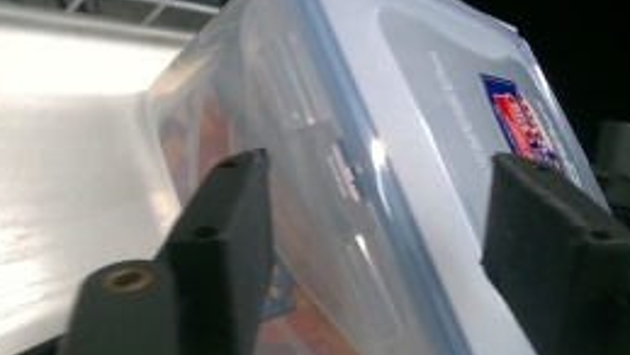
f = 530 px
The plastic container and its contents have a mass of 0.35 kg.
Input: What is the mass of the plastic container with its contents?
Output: 0.35 kg
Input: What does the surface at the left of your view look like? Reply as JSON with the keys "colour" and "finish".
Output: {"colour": "silver-grey", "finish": "shiny"}
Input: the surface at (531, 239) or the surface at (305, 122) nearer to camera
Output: The surface at (531, 239)
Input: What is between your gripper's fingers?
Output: A clear plastic container with a lid is between the fingers.
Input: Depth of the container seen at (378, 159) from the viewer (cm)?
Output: Around 16.5 centimetres
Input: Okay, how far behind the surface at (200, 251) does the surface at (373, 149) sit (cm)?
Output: Around 8.4 centimetres
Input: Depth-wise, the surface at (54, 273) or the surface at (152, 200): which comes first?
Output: The surface at (54, 273)
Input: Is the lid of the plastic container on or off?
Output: The lid is on the container.
